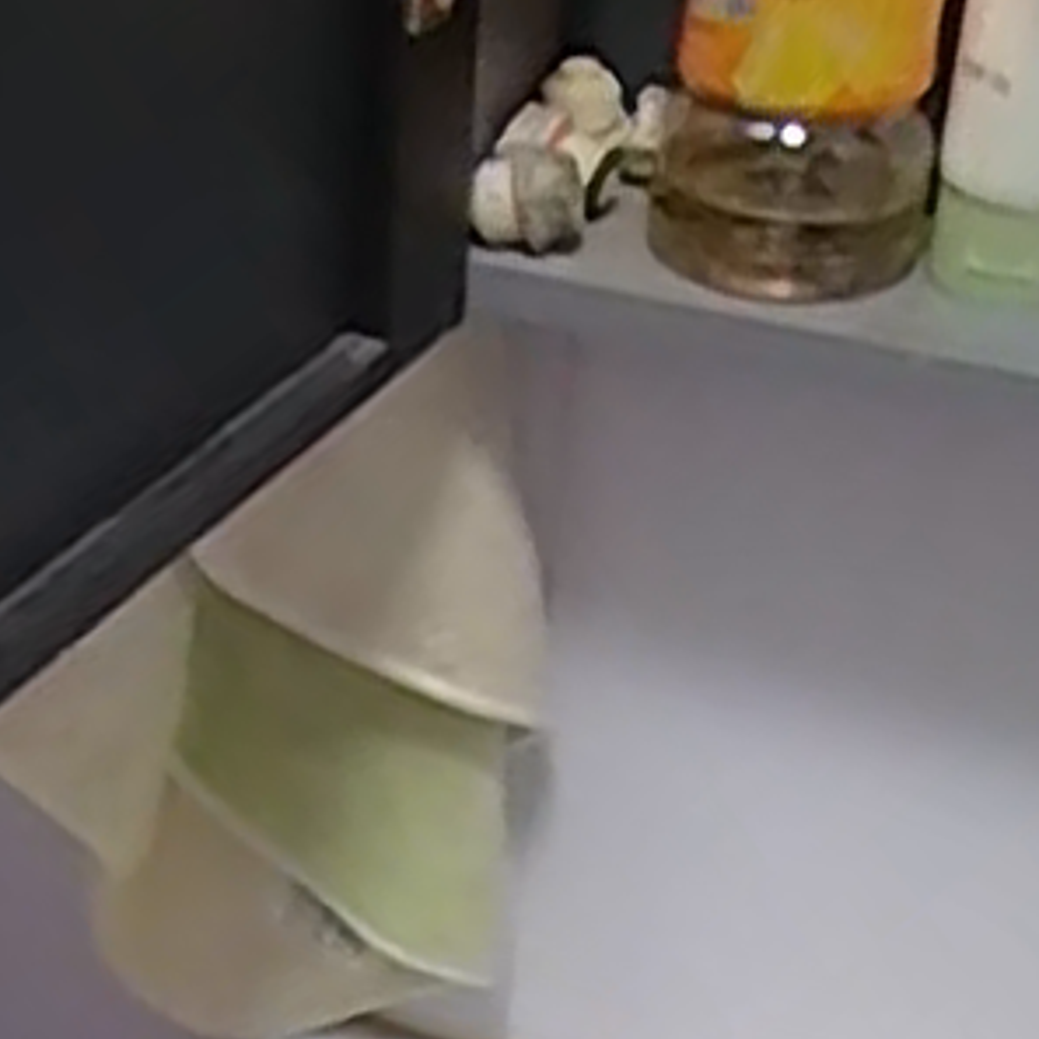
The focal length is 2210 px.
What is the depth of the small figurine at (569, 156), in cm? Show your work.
Endpoints: (614, 72), (479, 245)
Real span ≈ 5.5 cm
Span in the image = √((614 − 479)² + (245 − 72)²) = 219 px
Distance from the camera = focal length × real span ÷ span in the image = 2210 × 5.5 ÷ 219 = 55.5 cm
